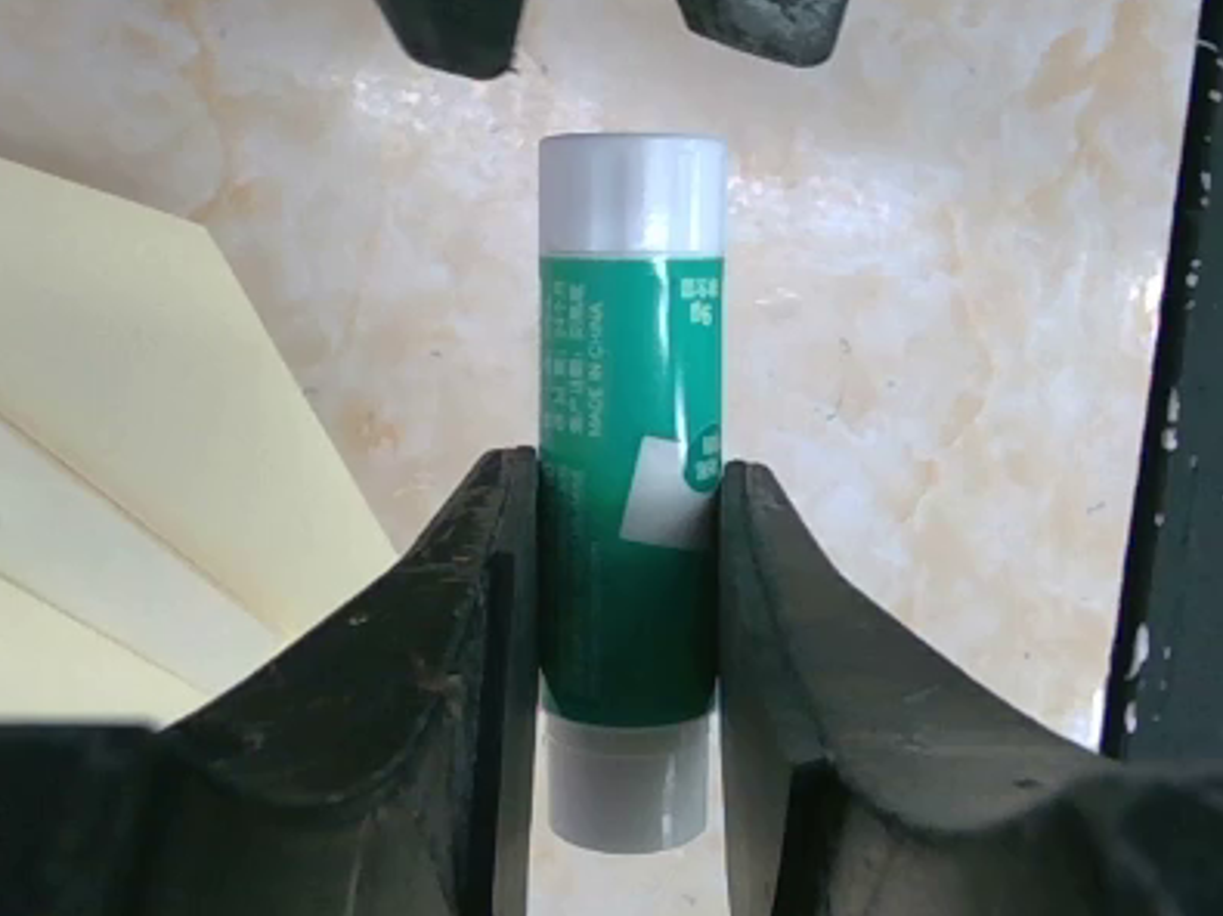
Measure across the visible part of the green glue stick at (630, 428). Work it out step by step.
True size: about 7.2 cm
Edges: (626, 852), (633, 134)
Size in the image = sqrt((633 - 626)^2 + (852 - 134)^2) = 718 px
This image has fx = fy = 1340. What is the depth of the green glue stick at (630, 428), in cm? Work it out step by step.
Distance from the camera = focal length * true size / size in the image = 1340 * 7.2 / 718 = 13.4 cm
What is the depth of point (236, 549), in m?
0.30
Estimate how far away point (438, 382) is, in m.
0.32
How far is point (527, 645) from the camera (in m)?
0.13
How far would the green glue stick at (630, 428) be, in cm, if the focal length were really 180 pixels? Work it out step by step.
Distance from the camera = focal length * true size / size in the image = 180 * 7.2 / 718 = 1.8 cm
